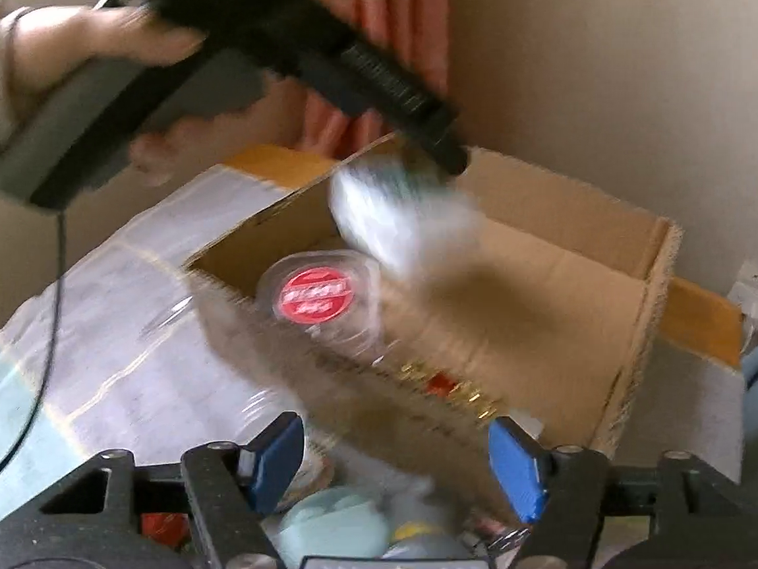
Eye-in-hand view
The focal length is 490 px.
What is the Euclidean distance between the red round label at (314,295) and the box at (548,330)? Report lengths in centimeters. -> It's about 16.1 cm.
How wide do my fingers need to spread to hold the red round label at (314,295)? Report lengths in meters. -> About 0.046 m, judging by the image.
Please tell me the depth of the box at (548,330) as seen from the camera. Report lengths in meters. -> Depth: 0.330 m.
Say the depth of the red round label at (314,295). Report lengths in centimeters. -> That's 29.0 cm.
